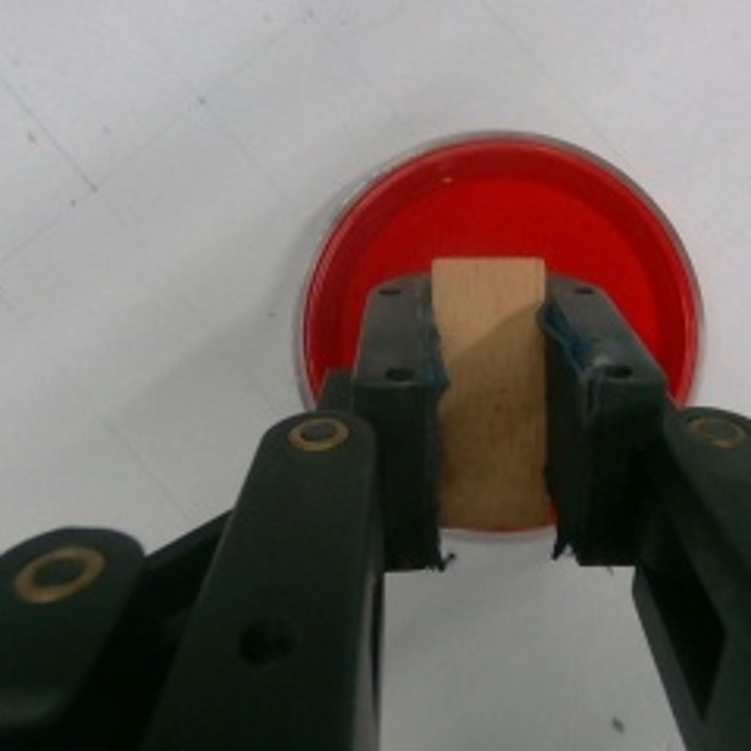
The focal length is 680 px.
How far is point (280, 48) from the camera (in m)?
0.145
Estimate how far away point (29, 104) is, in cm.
14.5
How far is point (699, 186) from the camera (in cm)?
14.5
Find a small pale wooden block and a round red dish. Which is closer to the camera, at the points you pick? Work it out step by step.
Small pale wooden block: at (486, 289), depth ~ 9.7 cm
Round red dish: at (514, 195), depth ~ 13.2 cm
Comparison: 9.7 < 13.2
Answer: small pale wooden block
